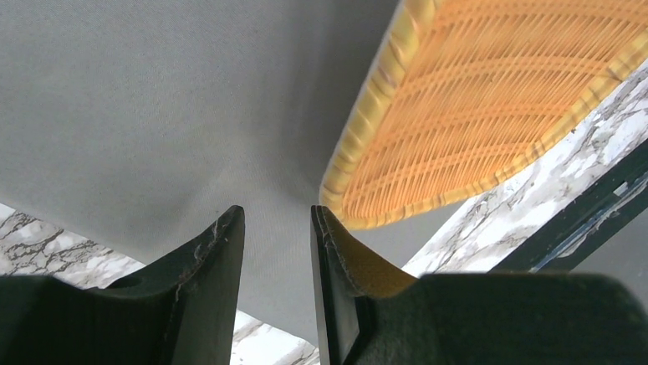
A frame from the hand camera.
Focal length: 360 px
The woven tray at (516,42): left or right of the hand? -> right
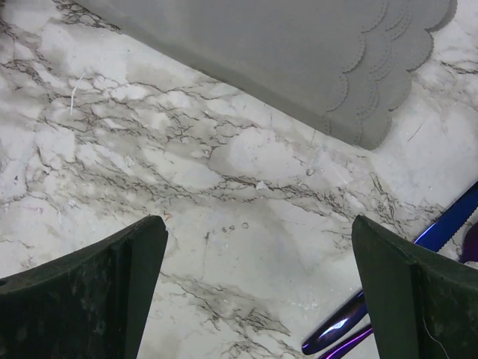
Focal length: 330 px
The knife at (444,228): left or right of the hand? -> right
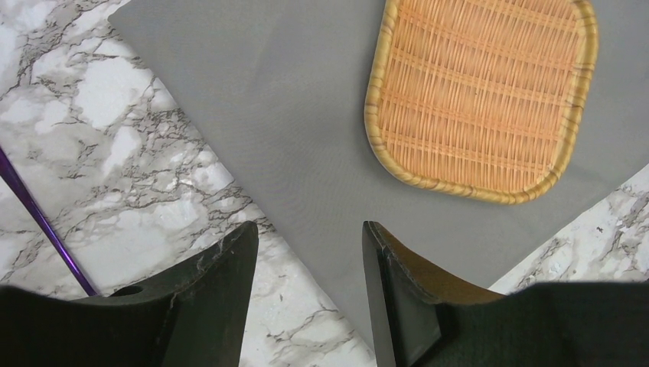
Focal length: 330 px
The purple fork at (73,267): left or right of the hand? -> left
